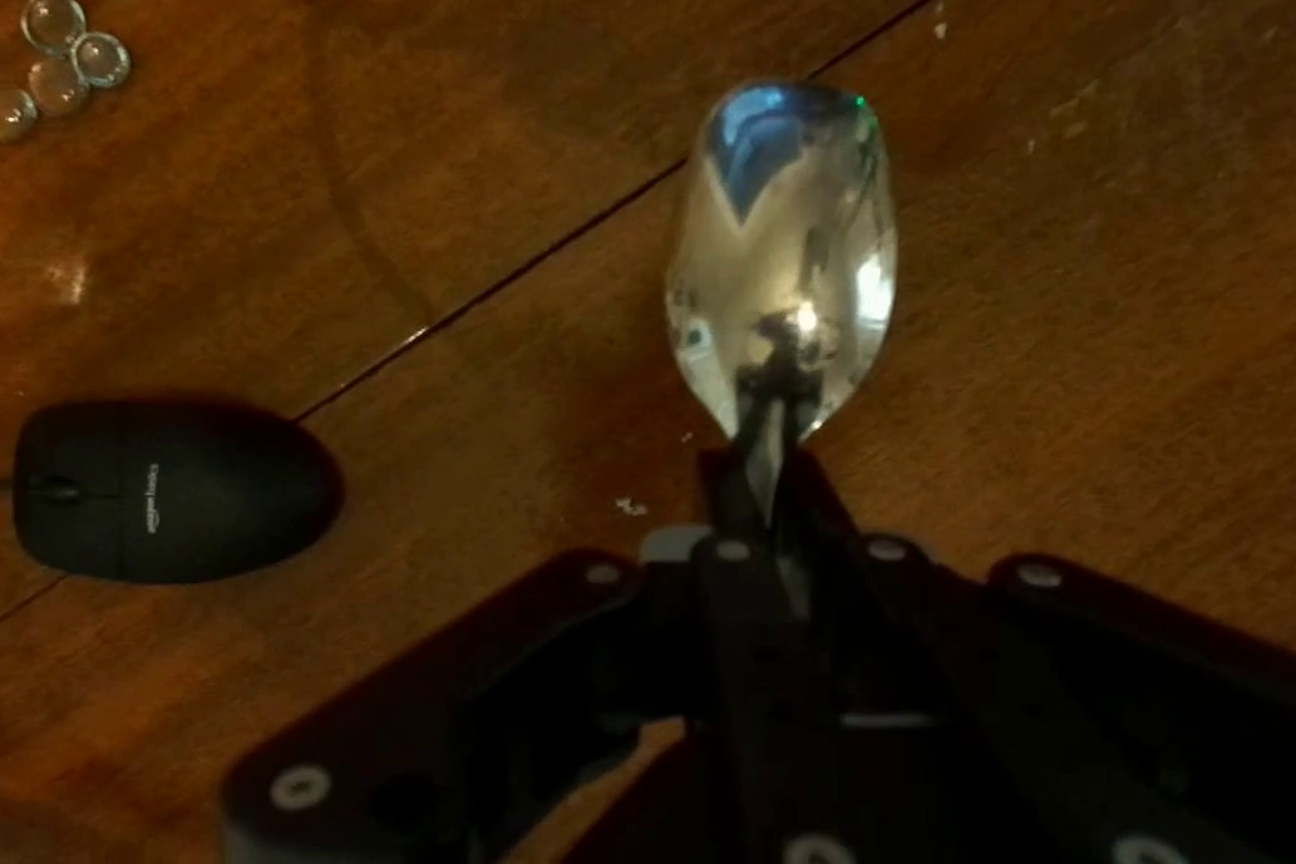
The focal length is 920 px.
<question>Actual length of the black mouse near x=177, y=492, please.</question>
<answer>~0.106 metres</answer>
<question>Does the black mouse near x=177, y=492 stretch wider than 0.08 metres? (Y/N)</question>
<answer>N</answer>
<question>What is the true 3D distance from the black mouse near x=177, y=492 to the silver spoon near x=783, y=250?</question>
<answer>~0.219 metres</answer>
<question>Depth-wise, the black mouse near x=177, y=492 or the silver spoon near x=783, y=250: which comes first?</question>
<answer>The silver spoon</answer>
